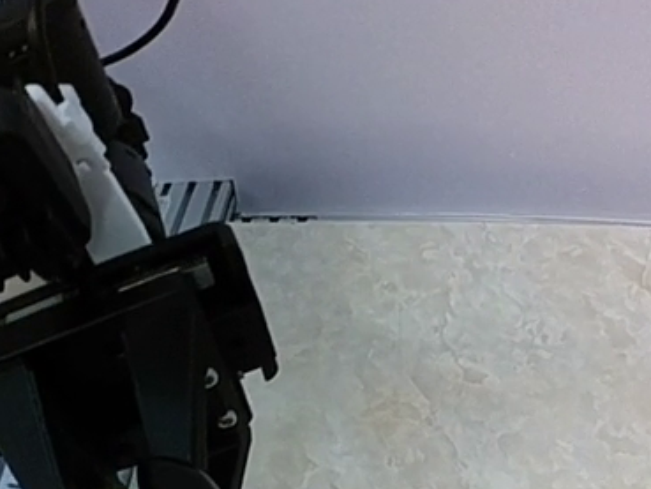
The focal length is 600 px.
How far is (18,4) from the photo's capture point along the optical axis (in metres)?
0.185

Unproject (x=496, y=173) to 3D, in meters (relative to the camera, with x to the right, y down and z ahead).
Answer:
(0.176, -0.075, 0.605)

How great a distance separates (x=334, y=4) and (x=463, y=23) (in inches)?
4.42

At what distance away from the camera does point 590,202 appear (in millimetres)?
615

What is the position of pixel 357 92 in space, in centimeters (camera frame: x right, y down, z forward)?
(3.1, -14.3, 55.7)

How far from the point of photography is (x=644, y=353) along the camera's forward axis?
45.6 centimetres

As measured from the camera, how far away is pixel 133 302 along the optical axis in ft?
0.508

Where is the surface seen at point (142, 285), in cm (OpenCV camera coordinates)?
(-5.0, 1.1, 16.0)

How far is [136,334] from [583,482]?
36.5 cm

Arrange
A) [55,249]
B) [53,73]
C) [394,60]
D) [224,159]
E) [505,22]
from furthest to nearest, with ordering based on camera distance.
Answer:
[224,159] > [394,60] > [505,22] > [53,73] > [55,249]

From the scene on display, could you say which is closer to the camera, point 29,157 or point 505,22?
point 29,157

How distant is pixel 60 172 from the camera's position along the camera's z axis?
4.64 inches

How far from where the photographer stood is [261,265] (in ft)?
1.841

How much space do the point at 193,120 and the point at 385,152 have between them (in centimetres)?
19.5

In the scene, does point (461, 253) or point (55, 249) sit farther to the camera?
point (461, 253)

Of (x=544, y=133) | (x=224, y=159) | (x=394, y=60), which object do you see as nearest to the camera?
(x=394, y=60)

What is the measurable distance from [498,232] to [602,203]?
0.147 meters

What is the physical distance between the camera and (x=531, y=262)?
21.20 inches

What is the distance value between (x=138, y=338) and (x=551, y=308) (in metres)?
0.430

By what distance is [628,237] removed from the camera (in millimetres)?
554

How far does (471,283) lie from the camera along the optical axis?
52.7cm

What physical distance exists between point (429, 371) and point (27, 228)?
0.391 metres

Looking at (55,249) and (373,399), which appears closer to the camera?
(55,249)
